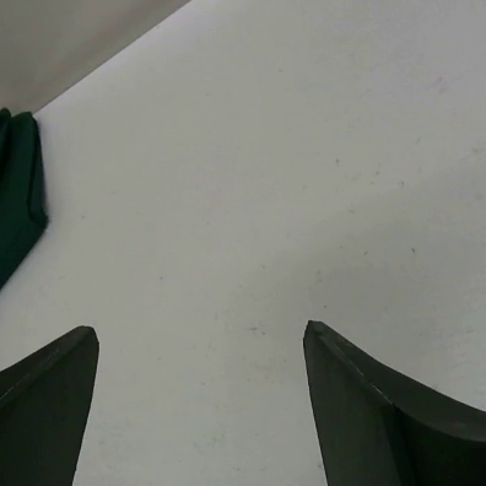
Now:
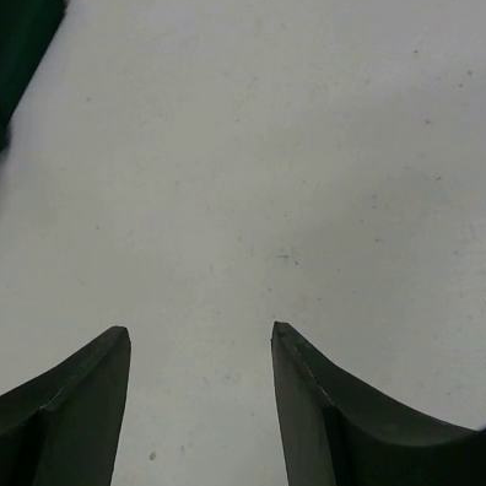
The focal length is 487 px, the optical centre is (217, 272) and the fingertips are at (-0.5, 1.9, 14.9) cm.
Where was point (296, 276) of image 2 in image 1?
[264, 344]
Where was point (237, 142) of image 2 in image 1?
[209, 240]
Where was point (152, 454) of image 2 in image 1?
out of view
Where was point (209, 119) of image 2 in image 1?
[185, 224]
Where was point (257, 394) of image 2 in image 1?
[241, 452]
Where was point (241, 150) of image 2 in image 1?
[212, 246]
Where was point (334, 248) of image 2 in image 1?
[293, 317]
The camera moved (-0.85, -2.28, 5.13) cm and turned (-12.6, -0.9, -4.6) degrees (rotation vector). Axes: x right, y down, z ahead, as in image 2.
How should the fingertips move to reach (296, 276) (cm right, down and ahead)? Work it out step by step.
Match in image 1: (264, 344)
Lens distortion: small
With the camera's turn undone = (264, 344) rotated by (12.6, 0.9, 4.6) degrees = (270, 240)
Parallax in y = 240 − 276 = -36 px
Pixels from centre = 240 − 272 = -32 px
Depth = (focal length × move down − pixels from centre × move ahead) / parallax = (487 × (-2.28) − (-32) × 5.13) / (-36) = (-1110.36 − (-164.16)) / (-36) = -946.2 / (-36) = 26.3 cm
Right of the camera = (x − centre x) × depth / focal length = (296 − 217) × 26.3 / 487 = 4.3 cm
Down from the camera = (y − centre y) × depth / focal length = (276 − 272) × 26.3 / 487 = 0.2 cm
Offset = (right, down, depth) − fingertips = (4.3, 0.2, 26.3) − (-0.5, 1.9, 14.9) = (4.8, -1.7, 11.4) cm
Between the fingers? no
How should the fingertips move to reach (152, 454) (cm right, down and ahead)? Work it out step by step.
Match in image 1: out of view, so can't triangulate
Estimated depth ≈ 29.3 cm
Right of the camera = (x − centre x) × depth / focal length = (152 − 217) × 29.3 / 487 = -3.9 cm
Down from the camera = (y − centre y) × depth / focal length = (454 − 272) × 29.3 / 487 = 10.9 cm
Offset = (right, down, depth) − fingertips = (-3.9, 10.9, 29.3) − (-0.5, 1.9, 14.9) = (-3.4, 9.0, 14.4) cm
Between the fingers? no
